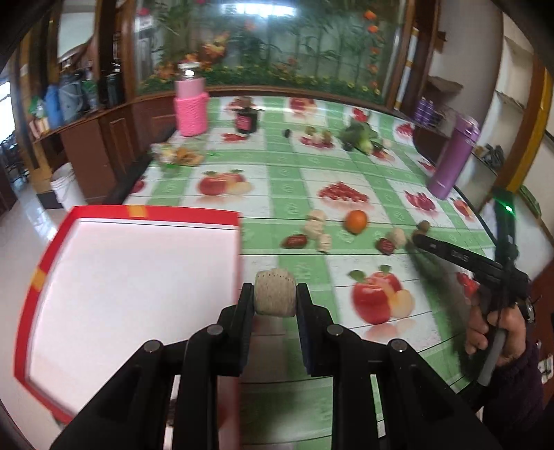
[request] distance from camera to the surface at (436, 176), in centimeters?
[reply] 38.3 centimeters
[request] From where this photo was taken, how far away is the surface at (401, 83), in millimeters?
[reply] 1059 millimeters
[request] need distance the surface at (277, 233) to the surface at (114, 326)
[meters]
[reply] 0.220 meters
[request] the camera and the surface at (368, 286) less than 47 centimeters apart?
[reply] Yes
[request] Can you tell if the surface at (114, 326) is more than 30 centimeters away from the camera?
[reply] No
